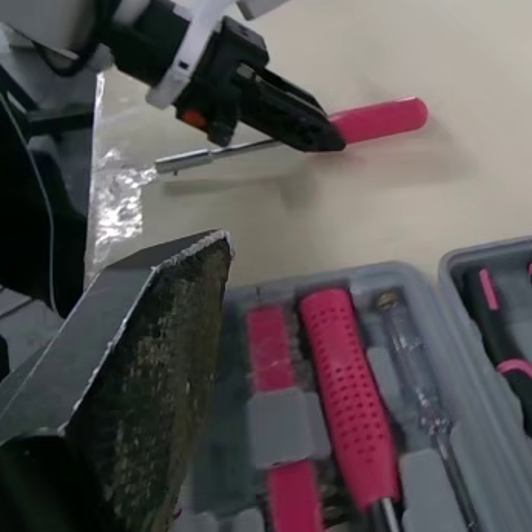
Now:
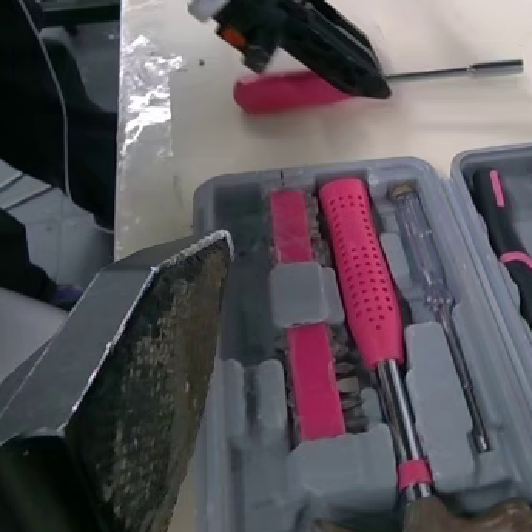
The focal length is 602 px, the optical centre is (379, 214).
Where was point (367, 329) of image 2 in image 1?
[357, 463]
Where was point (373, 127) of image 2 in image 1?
[355, 229]
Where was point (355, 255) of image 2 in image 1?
[340, 376]
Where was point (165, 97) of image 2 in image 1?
[136, 211]
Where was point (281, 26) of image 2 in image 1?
moved
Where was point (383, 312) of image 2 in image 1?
[373, 441]
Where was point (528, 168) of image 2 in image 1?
[519, 265]
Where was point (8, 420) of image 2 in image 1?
on the gripper
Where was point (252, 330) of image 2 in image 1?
[228, 473]
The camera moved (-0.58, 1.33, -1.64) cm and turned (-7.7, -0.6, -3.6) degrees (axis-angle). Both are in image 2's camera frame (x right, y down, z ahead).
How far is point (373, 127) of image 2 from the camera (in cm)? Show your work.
Same point in image 1: (355, 229)
Lens distortion: small
Without the rotation = (355, 229) rotated by (7.7, 0.6, 3.6) degrees = (363, 147)
Disparity in y = 147 - 127 = 20 px
Pixels from centre = 147 - 214 = -67 px
Depth = (focal length * move down - pixels from centre * move ahead) / disparity = (602 * 1.33 - (-67) * (-1.64)) / 20 = (800.66 - 109.88) / 20 = 690.78 / 20 = 34.5 cm
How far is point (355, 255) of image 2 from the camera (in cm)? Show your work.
Same point in image 1: (340, 376)
Lens distortion: small
Without the rotation = (340, 376) rotated by (7.7, 0.6, 3.6) degrees = (340, 289)
Disparity in y = 289 - 255 = 34 px
Pixels from centre = 289 - 214 = 75 px
Depth = (focal length * move down - pixels from centre * move ahead) / disparity = (602 * 1.33 - 75 * (-1.64)) / 34 = (800.66 - (-123)) / 34 = 923.66 / 34 = 27.2 cm
